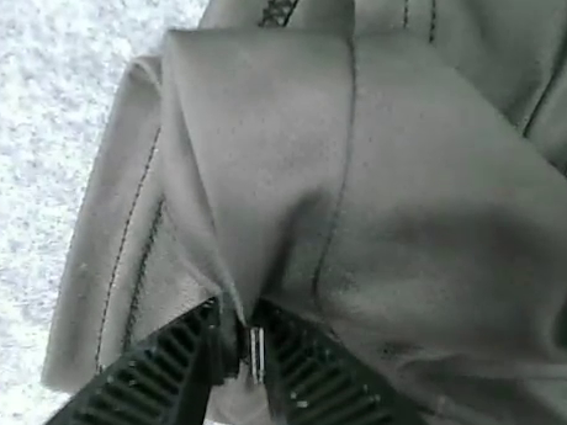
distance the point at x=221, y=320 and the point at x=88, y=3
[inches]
They're about 3.1 in apart.
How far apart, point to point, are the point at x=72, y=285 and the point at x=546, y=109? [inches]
About 5.1 in, straight-line.
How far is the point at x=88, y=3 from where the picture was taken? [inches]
Estimated at 5.1 in.
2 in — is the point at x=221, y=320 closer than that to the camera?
No.
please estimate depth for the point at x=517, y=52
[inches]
Around 5.4 in.
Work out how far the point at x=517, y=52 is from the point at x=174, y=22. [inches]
Somewhere around 3.2 in.
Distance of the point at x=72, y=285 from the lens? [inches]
It's 5.8 in away.
